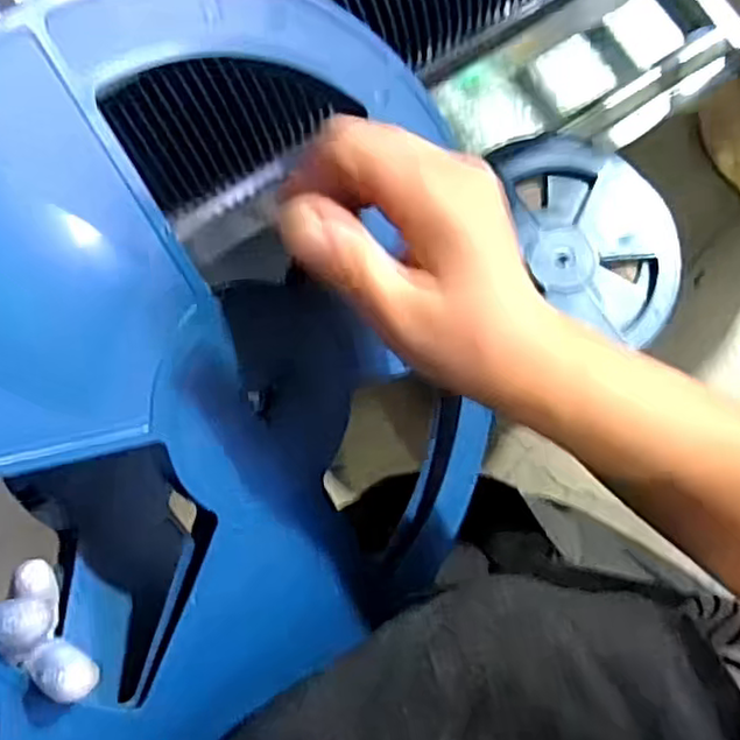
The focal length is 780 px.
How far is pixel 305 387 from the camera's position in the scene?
34.6 centimetres

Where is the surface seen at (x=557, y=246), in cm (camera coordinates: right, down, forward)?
(25.0, -16.2, 105.7)

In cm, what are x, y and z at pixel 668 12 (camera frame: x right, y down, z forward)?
(45.8, -54.8, 123.1)

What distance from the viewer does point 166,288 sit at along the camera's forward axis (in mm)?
287

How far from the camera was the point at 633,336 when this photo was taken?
1.05 metres

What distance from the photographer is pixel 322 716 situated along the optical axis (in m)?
0.28

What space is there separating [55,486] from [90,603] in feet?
0.18

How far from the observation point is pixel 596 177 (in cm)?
107.8

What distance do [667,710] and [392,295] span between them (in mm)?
161

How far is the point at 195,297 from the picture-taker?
0.973 feet

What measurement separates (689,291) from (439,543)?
42.89 inches

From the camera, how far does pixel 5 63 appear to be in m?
0.24

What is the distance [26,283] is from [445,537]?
26.4cm

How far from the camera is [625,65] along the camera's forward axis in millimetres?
1248

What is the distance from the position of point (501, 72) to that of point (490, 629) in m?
1.11

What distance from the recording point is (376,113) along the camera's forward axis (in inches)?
13.79

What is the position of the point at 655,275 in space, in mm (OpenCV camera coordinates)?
(383, -124, 1064)

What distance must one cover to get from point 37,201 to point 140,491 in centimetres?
15.2
